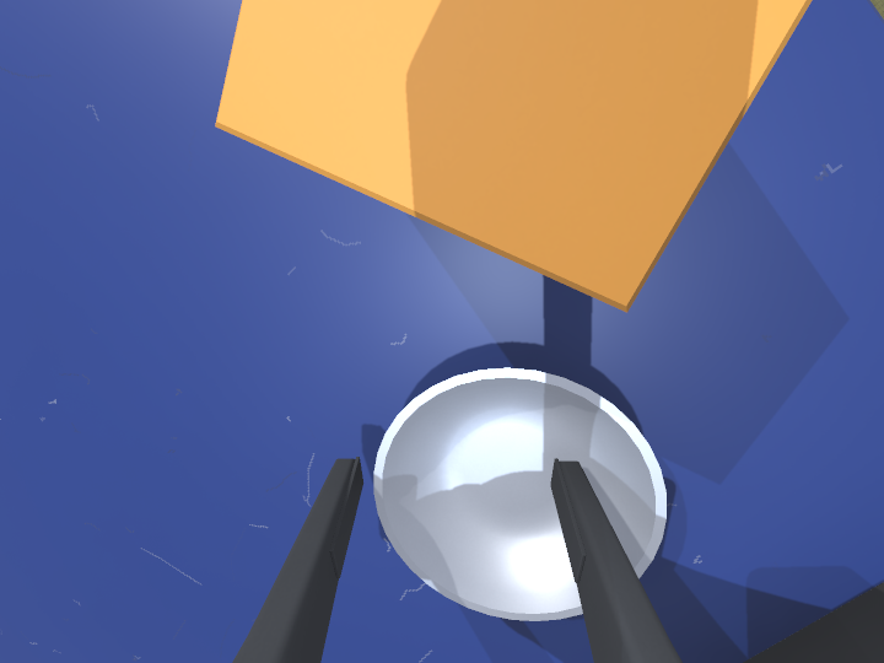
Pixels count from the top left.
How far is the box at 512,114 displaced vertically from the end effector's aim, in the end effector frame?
Just 10.8 centimeters up.
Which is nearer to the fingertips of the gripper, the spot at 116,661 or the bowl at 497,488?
Go with the bowl.
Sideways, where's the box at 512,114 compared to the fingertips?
0.5 centimeters right to line up with the box at 512,114.
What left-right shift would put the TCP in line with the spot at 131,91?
Just about 11.7 centimeters left.
